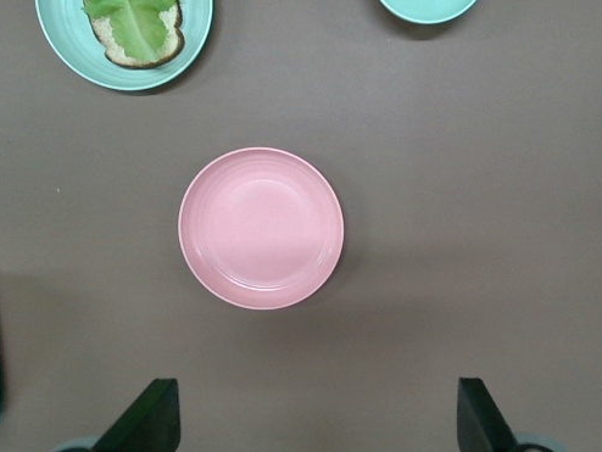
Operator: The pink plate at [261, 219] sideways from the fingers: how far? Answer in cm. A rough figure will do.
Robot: 10 left
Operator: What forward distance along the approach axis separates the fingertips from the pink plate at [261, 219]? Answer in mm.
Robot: 423
